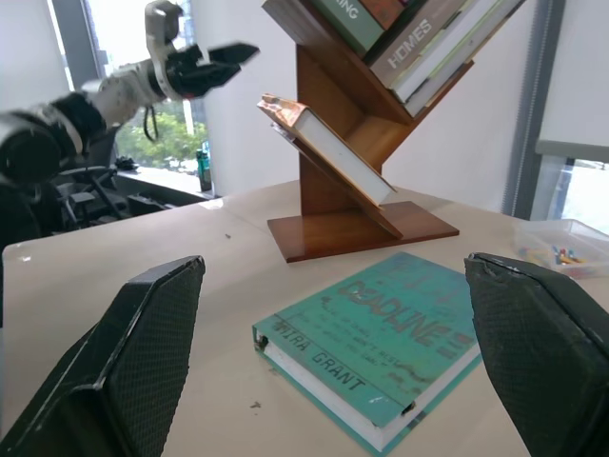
distance camera the spot at pixel [571, 368]
In cm, please. No need to be exact. Tell me briefly. Roughly 6 centimeters.
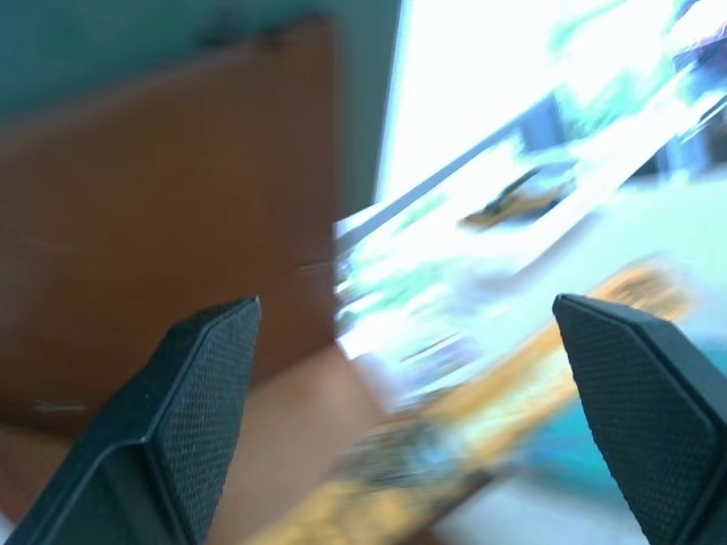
distance camera the spot at pixel [617, 317]
In cm, please. No need to be exact. Tell me briefly. Roughly 8 centimeters.
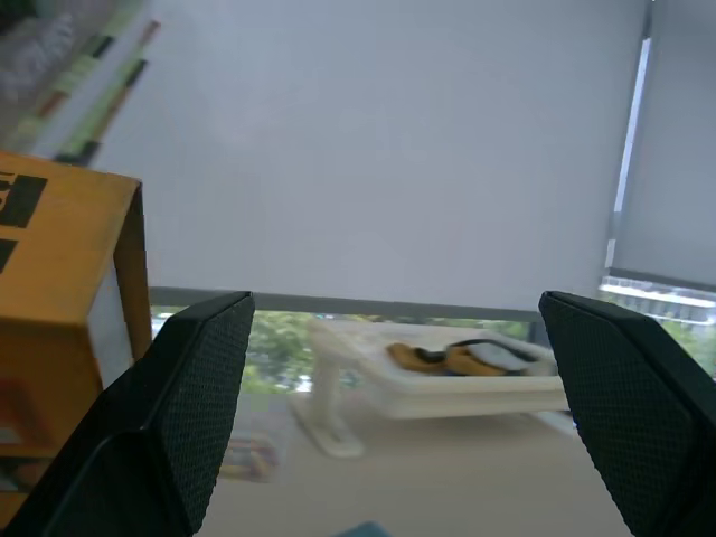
distance camera the spot at pixel [282, 77]
In cm, please. No need to be exact. Tell me briefly. Roughly 66 centimeters.
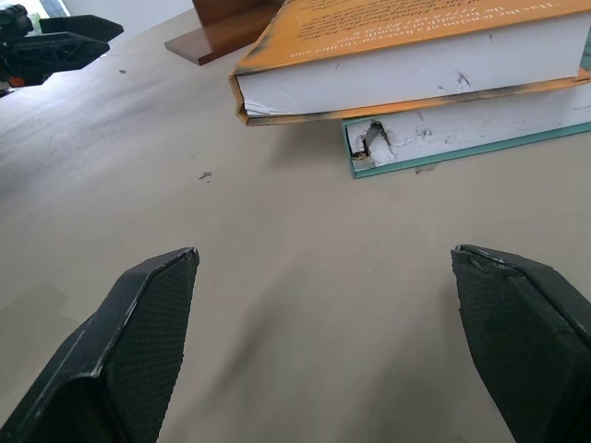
distance camera the spot at pixel [192, 270]
In cm, please. No need to be exact. Tell me briefly. Roughly 10 centimeters.
